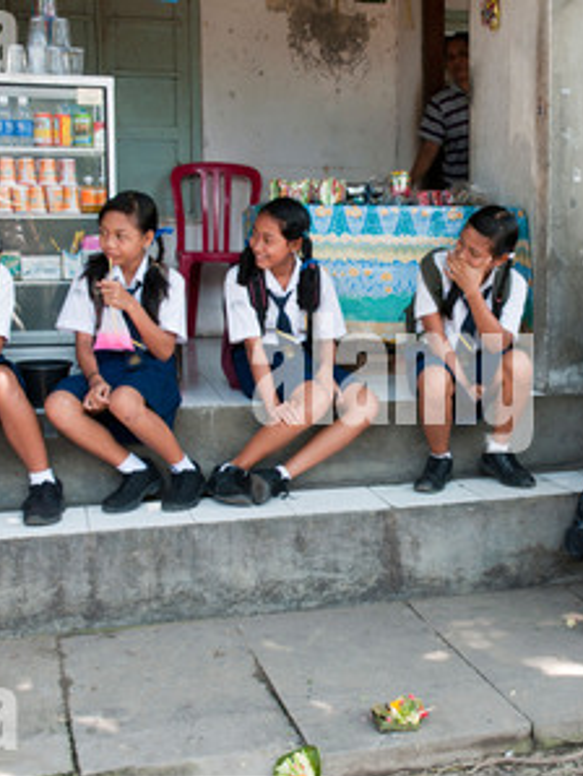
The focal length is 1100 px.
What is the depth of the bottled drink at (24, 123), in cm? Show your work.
Edge pixels: (23, 96), (23, 145)
Physical size ≈ 25.2 cm
Apparent size = 145 - 96 = 49 px
Depth = focal length · physical size / apparent size = 1100 · 25.2 / 49 = 565.7 cm
